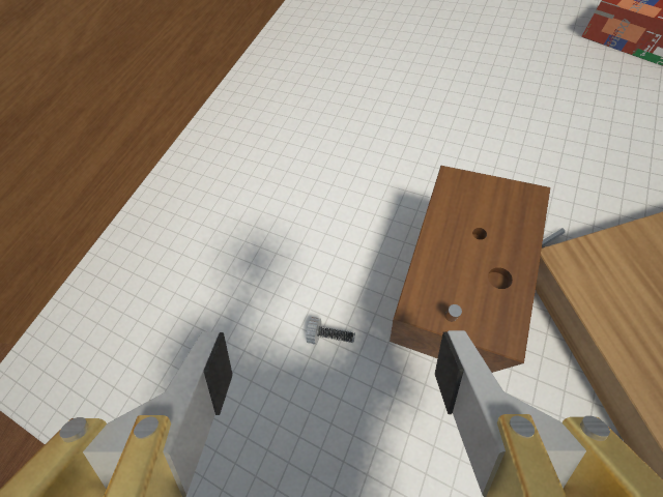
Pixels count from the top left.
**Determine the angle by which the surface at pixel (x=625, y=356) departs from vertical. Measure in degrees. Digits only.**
90

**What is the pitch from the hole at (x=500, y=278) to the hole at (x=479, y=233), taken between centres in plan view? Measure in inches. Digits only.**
0.8

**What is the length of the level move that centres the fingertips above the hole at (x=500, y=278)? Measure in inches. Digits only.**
2.9

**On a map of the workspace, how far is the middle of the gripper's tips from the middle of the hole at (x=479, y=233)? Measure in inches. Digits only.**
3.2

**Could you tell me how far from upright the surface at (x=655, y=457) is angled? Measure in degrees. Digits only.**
0

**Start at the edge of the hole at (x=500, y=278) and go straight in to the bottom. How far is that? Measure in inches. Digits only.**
0.2

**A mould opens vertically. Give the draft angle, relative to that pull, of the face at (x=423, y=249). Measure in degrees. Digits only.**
90

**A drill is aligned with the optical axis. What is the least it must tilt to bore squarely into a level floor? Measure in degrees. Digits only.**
26

